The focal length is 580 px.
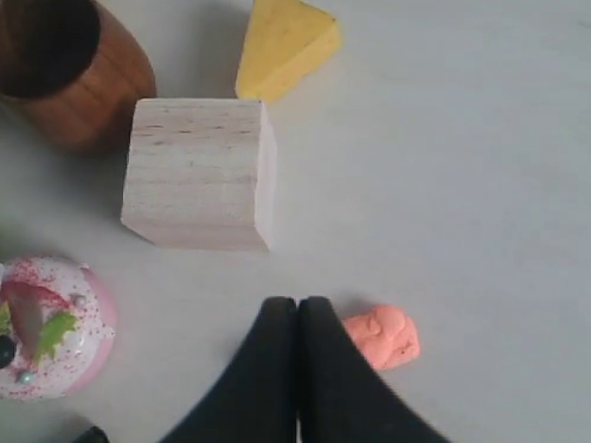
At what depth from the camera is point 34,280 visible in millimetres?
276

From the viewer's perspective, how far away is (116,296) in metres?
0.313

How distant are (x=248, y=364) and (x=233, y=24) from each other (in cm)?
29.4

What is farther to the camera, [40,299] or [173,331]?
[173,331]

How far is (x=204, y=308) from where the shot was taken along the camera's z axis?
30.8 cm

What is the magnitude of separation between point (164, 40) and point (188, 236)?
0.135m

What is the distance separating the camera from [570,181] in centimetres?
30.5

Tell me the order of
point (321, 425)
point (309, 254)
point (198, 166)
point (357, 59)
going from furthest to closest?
point (357, 59)
point (309, 254)
point (198, 166)
point (321, 425)

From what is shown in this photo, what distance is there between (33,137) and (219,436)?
0.311m

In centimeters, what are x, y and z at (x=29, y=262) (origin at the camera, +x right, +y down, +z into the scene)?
(-12.8, 1.9, 28.4)

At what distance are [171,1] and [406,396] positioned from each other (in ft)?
0.864

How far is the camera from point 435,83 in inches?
12.80

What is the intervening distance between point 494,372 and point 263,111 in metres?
0.167

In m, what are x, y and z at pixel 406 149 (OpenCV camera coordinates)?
(0.061, -0.039, 0.318)

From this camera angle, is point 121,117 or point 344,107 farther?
point 344,107

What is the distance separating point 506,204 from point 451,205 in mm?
28

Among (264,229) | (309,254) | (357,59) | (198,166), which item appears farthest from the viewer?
(357,59)

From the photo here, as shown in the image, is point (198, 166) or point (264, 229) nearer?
point (198, 166)

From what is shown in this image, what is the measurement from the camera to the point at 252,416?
0.252 feet

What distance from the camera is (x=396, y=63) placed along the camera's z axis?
0.330 metres

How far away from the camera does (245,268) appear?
12.22 inches

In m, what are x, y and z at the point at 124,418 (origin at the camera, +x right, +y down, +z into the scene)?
(-0.085, 0.098, 0.301)

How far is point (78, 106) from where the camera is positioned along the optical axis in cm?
26.9
